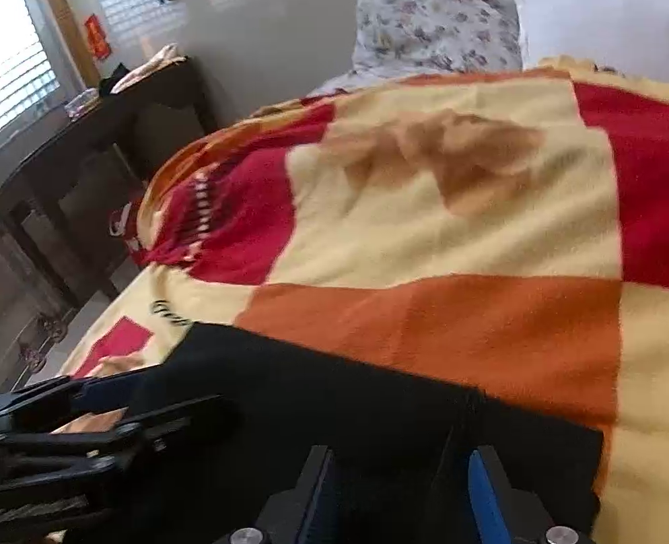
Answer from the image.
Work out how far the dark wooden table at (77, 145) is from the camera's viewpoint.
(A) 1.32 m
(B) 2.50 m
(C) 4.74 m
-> A
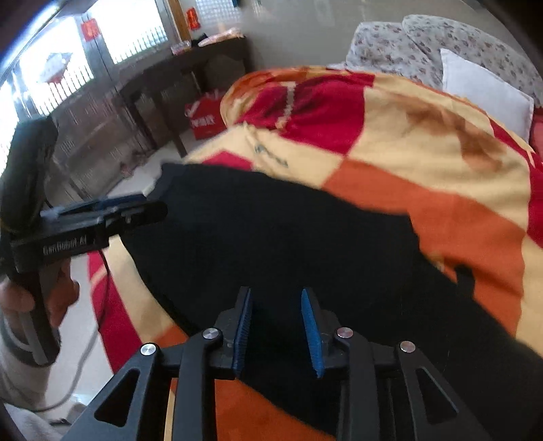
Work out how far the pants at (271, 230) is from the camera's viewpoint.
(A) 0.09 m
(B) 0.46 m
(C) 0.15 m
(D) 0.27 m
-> C
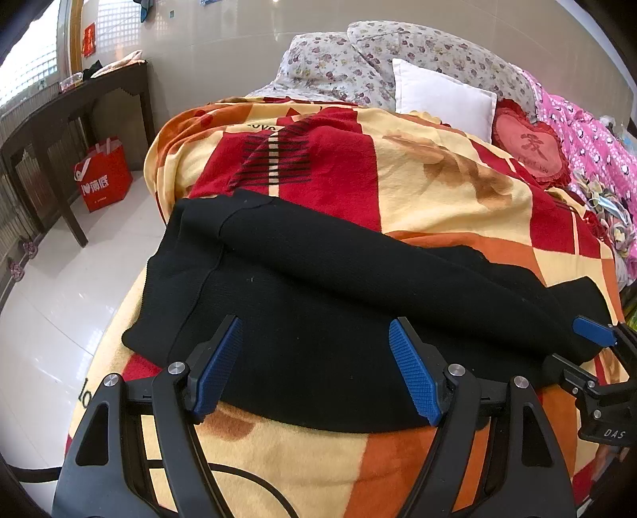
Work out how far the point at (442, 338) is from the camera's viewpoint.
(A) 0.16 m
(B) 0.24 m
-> A
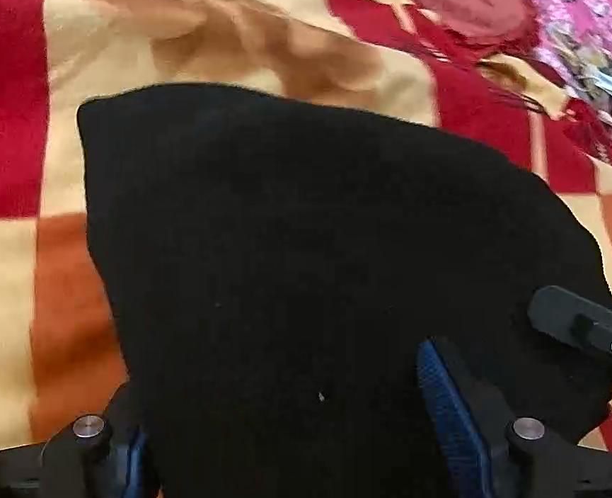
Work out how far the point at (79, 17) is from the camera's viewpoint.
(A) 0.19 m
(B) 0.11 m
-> A
